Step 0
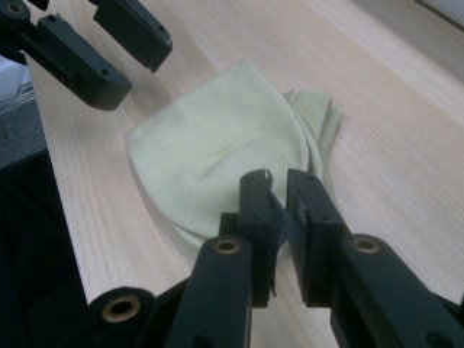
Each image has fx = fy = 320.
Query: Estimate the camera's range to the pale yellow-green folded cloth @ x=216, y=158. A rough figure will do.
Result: 14 centimeters
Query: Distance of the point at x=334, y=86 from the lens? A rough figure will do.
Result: 18 centimeters
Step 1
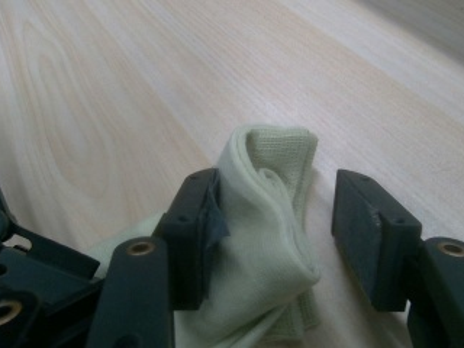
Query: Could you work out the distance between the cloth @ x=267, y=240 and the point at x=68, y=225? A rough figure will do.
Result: 11 centimeters
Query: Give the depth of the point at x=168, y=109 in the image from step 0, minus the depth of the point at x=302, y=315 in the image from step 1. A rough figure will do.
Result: 7 centimeters
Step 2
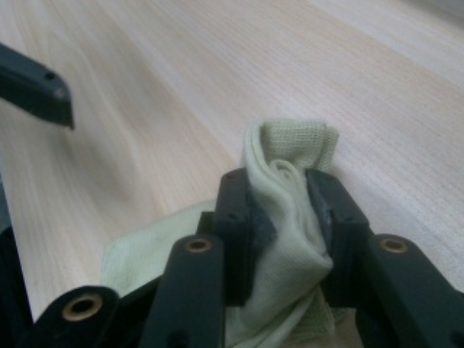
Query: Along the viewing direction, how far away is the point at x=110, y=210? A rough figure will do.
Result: 15 centimeters
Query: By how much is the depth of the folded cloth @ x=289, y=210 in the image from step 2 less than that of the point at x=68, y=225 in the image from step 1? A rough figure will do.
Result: 7 centimeters
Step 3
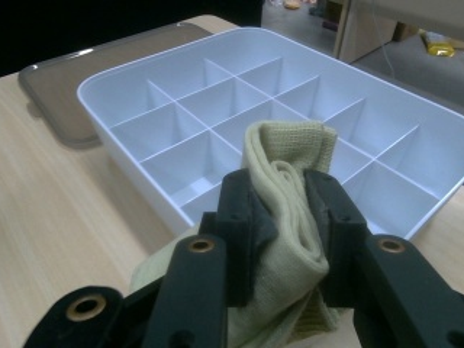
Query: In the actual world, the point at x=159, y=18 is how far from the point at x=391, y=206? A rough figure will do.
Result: 92 centimeters
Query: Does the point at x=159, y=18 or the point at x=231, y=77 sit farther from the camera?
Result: The point at x=159, y=18
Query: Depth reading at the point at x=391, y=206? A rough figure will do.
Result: 25 centimeters
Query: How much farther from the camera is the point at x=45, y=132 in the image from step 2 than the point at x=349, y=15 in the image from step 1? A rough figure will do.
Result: 4 centimeters
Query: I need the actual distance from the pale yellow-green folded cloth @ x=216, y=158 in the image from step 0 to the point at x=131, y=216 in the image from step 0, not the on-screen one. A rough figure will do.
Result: 5 centimeters
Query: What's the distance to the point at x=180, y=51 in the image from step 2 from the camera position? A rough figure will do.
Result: 18 centimeters
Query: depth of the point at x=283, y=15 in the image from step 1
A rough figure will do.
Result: 16 centimeters
